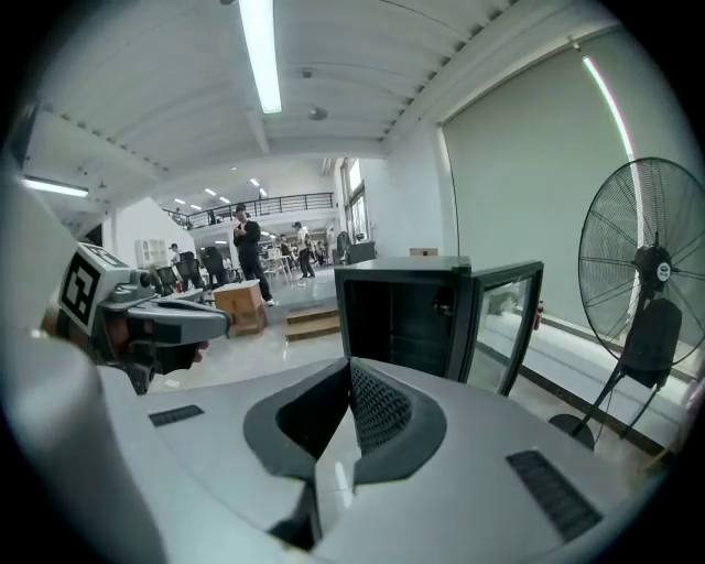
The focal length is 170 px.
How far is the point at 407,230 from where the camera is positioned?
2446 millimetres

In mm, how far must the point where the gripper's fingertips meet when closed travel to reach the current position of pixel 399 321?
735

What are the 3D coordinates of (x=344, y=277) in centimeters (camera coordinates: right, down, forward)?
(-2.2, -0.2, 53.0)

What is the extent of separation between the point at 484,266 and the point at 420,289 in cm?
139.7

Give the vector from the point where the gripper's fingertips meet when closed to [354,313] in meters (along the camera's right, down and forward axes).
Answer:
(0.018, 0.073, 0.472)

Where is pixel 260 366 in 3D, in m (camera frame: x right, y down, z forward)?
(-0.991, 0.974, 1.569)

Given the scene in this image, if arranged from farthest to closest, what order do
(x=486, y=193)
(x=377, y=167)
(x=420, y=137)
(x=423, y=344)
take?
(x=377, y=167), (x=420, y=137), (x=486, y=193), (x=423, y=344)

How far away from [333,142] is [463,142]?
1.901m

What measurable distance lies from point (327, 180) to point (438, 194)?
4915 mm

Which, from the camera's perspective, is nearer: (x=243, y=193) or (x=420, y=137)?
(x=420, y=137)

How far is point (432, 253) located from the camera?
1.964 meters

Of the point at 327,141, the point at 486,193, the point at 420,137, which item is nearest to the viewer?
the point at 486,193

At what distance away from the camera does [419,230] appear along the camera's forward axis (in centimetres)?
216.7

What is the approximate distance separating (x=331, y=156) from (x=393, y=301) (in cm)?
275.3

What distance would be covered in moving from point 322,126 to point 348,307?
2705 millimetres

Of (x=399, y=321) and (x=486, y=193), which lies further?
(x=486, y=193)

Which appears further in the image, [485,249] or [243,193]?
[243,193]

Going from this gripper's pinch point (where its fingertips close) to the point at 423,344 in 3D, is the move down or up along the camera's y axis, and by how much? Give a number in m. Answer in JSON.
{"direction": "down", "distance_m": 0.263}

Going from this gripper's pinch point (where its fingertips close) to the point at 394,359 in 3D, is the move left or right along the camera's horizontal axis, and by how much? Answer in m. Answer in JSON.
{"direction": "right", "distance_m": 0.244}

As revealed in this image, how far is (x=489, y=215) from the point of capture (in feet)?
4.324

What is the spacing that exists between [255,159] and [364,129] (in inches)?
68.51

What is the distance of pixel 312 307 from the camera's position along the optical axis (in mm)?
2688

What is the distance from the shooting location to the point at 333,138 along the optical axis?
221.5cm

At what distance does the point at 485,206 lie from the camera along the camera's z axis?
1.341m

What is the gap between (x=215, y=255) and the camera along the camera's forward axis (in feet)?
8.196

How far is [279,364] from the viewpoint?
1608 millimetres

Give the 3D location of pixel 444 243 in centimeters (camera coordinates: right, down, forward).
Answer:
(109.1, -39.2, 177.6)
